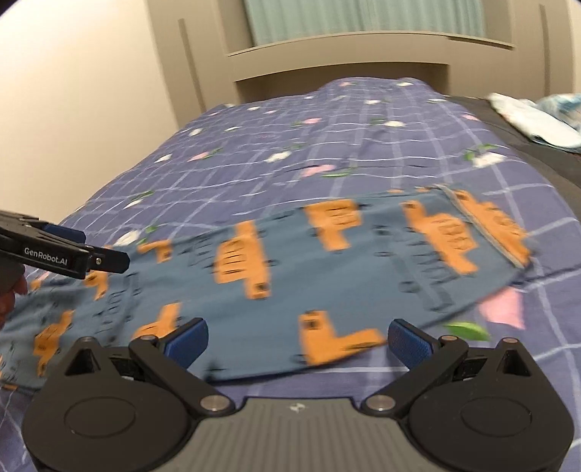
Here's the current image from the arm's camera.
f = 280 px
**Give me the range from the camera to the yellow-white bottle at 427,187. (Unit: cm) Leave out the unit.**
yellow-white bottle not visible

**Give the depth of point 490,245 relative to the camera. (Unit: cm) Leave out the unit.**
19.3

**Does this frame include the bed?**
yes

